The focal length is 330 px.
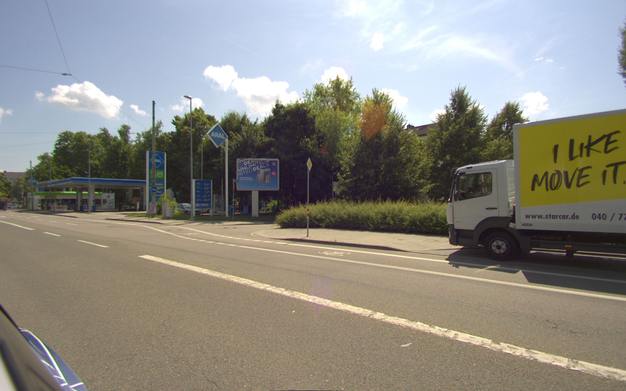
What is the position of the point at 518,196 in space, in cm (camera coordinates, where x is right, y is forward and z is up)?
(518, 800, -6)

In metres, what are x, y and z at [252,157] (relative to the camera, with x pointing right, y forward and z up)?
(-5.41, 31.43, 3.48)

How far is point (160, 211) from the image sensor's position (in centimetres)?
3309

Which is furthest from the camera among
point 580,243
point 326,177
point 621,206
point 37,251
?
point 326,177

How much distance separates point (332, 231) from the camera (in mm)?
15936

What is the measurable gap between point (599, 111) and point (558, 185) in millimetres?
1663

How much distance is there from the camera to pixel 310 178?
37033 mm

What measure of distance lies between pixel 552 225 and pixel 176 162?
46.8m

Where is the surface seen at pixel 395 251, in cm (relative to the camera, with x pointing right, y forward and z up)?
(279, 1033, -176)

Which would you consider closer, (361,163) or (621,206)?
(621,206)

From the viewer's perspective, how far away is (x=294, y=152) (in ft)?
104

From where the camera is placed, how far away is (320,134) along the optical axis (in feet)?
109

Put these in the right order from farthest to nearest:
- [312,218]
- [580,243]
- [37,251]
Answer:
[312,218] → [37,251] → [580,243]

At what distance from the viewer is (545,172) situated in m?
7.61

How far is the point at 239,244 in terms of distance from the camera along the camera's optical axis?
11913 millimetres

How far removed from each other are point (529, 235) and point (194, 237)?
12737mm

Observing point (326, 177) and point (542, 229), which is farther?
point (326, 177)

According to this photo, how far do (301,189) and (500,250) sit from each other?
24331 mm

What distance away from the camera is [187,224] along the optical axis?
25.2 metres

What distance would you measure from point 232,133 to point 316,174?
958 centimetres

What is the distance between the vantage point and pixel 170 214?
28.8 metres

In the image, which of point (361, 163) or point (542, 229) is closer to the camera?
point (542, 229)

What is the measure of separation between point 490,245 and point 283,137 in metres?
25.4
